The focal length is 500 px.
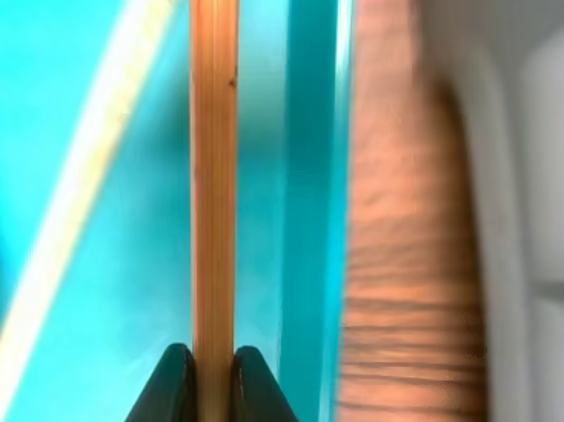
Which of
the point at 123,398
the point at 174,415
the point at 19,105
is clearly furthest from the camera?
the point at 123,398

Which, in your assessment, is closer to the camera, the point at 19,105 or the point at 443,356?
the point at 19,105

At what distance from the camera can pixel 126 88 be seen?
0.475ft

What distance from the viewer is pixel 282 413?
6.9 cm

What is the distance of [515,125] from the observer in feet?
0.52

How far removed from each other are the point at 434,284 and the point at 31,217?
13.0 centimetres

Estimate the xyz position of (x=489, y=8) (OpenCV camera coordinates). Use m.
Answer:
(0.059, -0.059, 0.152)

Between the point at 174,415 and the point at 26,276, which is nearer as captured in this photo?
the point at 174,415

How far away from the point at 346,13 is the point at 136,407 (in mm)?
118

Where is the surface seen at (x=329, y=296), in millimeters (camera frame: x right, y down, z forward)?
(14, 26, 156)

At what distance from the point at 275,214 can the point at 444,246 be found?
0.05 meters

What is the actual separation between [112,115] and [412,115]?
0.09 m

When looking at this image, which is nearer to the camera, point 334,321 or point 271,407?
point 271,407

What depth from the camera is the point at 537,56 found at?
0.15 meters

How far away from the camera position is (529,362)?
0.17 metres

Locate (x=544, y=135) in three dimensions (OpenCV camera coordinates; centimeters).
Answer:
(7.7, -2.3, 15.9)

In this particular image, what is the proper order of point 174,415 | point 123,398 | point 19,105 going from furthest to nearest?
point 123,398, point 19,105, point 174,415

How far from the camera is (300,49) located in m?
0.15

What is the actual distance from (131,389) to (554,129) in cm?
15.5

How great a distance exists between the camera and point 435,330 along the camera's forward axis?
0.559ft

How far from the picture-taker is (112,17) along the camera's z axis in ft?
0.46

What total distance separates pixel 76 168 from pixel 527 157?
13.7 cm

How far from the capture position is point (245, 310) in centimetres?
16.2
